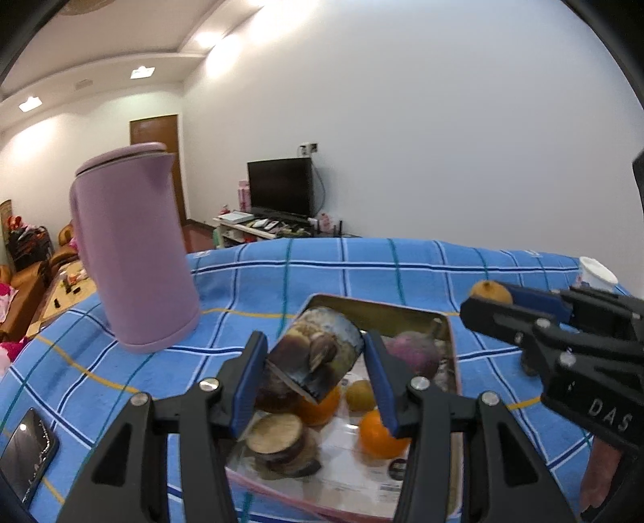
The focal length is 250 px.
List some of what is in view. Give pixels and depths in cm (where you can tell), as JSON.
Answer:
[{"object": "printed can", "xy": [317, 354], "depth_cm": 9.8}, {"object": "purple fruit", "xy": [414, 349], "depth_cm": 18.3}, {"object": "tall lilac kettle", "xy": [133, 250], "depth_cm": 20.1}, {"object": "white cup", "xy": [597, 274]}, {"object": "small yellow-green fruit", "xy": [360, 396], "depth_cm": 17.4}, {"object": "rectangular tin tray", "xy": [376, 307], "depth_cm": 25.0}]

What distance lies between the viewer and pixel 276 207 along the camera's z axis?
1.957m

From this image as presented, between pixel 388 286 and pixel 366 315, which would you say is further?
pixel 388 286

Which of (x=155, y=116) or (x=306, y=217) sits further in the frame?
(x=155, y=116)

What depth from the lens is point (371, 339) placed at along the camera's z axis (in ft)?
0.351

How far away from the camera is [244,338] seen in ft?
0.847

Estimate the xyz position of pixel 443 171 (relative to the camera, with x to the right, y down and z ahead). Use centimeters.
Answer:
(70.0, -56.6, 112.3)

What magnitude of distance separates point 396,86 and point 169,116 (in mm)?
3849

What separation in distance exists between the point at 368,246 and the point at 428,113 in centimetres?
121.6

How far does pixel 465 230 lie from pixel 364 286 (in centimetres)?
115.2

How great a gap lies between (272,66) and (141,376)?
2425 millimetres

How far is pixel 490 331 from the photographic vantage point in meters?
0.093

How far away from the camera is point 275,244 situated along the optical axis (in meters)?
0.373

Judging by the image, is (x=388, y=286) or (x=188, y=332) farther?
(x=388, y=286)

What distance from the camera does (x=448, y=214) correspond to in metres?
1.194

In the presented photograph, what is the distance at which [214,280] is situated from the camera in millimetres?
352

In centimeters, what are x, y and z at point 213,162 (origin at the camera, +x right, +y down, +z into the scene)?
(-131.2, -145.8, 273.9)

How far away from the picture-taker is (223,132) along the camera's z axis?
2.394 metres
